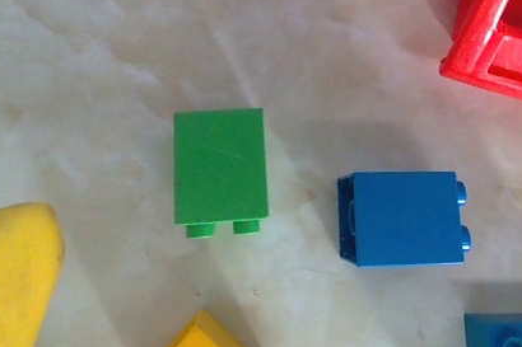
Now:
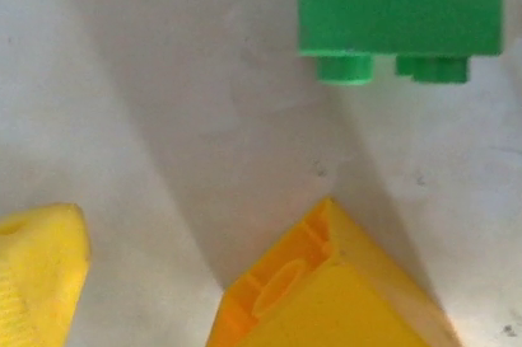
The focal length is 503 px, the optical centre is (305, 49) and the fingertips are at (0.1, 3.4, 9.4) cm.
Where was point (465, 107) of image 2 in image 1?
[277, 246]
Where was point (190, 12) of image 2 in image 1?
[121, 204]
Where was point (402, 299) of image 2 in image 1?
out of view
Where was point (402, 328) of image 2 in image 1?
out of view
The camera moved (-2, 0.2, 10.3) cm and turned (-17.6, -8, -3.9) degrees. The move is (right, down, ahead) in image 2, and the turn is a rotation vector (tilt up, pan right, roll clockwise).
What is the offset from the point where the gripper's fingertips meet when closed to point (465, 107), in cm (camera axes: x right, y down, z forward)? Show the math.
In image 1: (277, 246)
Lens distortion: small
With the camera's turn undone = (277, 246) rotated by (17.6, 8, 3.9) degrees = (340, 82)
Disparity in x = 340 − 465 = -125 px
Pixels from centre = 340 − 305 = 35 px
Depth = (focal length × move right − pixels from centre × move ahead) / disparity = (503 × (-2) − 35 × 10.3) / (-125) = (-1006 − 360.5) / (-125) = -1366.5 / (-125) = 10.9 cm
Right of the camera = (x − centre x) × depth / focal length = (465 − 305) × 10.9 / 503 = 3.5 cm
Down from the camera = (y − centre y) × depth / focal length = (107 − 49) × 10.9 / 503 = 1.3 cm
From the fingertips = (right, down, depth) − fingertips = (3.5, 1.3, 10.9) − (0.1, 3.4, 9.4) = (3.4, -2.1, 1.5) cm
Between the fingers? no
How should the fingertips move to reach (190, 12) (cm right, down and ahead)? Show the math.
In image 1: (121, 204)
Lens distortion: small, but the parallax is too slight for a reliable depth
Depth ≈ 10.8 cm
Right of the camera = (x − centre x) × depth / focal length = (190 − 305) × 10.8 / 503 = -2.5 cm
Down from the camera = (y − centre y) × depth / focal length = (12 − 49) × 10.8 / 503 = -0.8 cm
From the fingertips = (right, down, depth) − fingertips = (-2.5, -0.8, 10.8) − (0.1, 3.4, 9.4) = (-2.6, -4.2, 1.4) cm
Between the fingers? no
